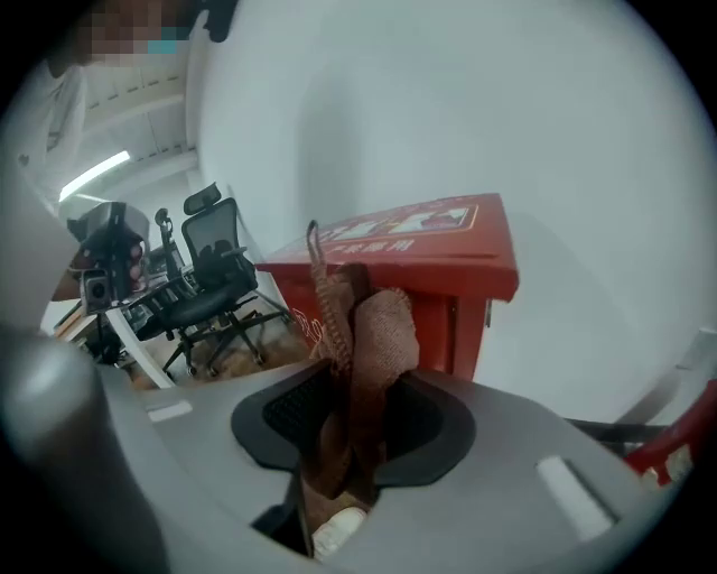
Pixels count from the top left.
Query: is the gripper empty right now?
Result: no, it's holding something
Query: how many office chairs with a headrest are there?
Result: there is one office chair with a headrest.
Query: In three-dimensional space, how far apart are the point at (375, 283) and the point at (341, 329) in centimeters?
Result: 3.4 cm.
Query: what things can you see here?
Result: brown cloth, red box, office chair, gripper, ceiling light, white wall
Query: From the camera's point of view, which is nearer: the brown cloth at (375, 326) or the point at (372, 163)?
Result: The brown cloth at (375, 326).
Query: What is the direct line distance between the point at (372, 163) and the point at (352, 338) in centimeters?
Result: 29.8 cm.
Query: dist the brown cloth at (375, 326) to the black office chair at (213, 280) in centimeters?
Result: 130.4 cm.
